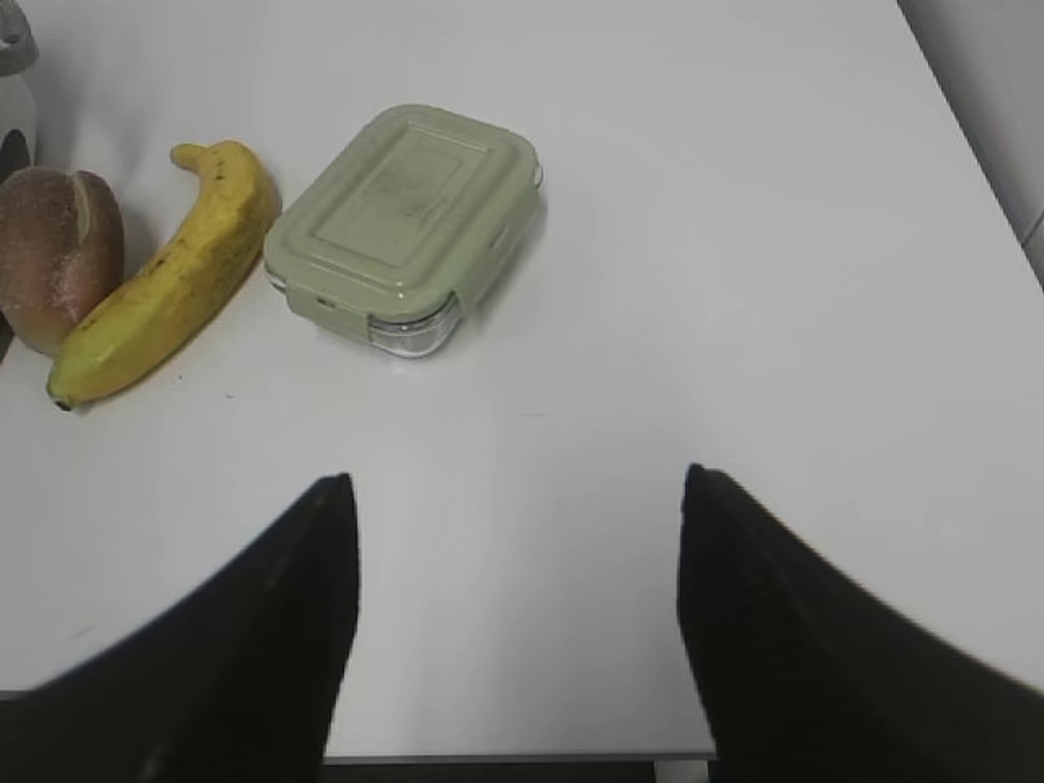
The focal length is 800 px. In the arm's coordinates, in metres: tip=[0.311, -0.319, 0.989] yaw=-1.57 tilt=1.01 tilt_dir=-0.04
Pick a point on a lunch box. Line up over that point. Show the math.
Lunch box: pixel (405, 224)
Going straight down, the gripper lands at: (469, 756)
Offset right in the image ≈ -0.039 m
Offset up in the image ≈ 0.233 m
Image right, in the arm's axes = (cos(yaw), sin(yaw)) = (cos(-1.57), sin(-1.57)) = (0.001, -1.000)
Image up, in the arm's axes = (-sin(yaw), cos(yaw)) = (1.000, 0.001)
Move = offset right × image right + offset up × image up = -0.039 × (0.001, -1.000) + 0.233 × (1.000, 0.001) = (0.233, 0.039) m
New position = tip + move = (0.311, -0.319) + (0.233, 0.039) = (0.544, -0.280) m
Length of the move = √(0.233² + 0.039²) = 0.236 m
Lined up before the move (within 0.02 m)? 0.236 ≥ 0.02, so no
